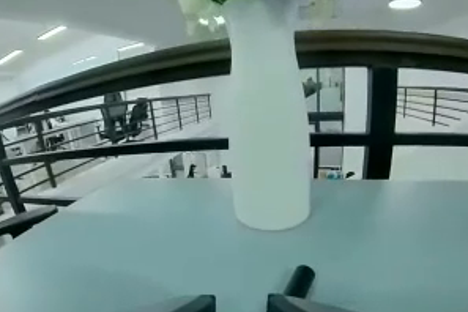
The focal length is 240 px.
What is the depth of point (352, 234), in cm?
24.4
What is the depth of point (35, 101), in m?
0.63
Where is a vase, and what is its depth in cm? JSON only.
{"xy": [265, 128], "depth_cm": 23.4}
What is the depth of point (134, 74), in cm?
53.2
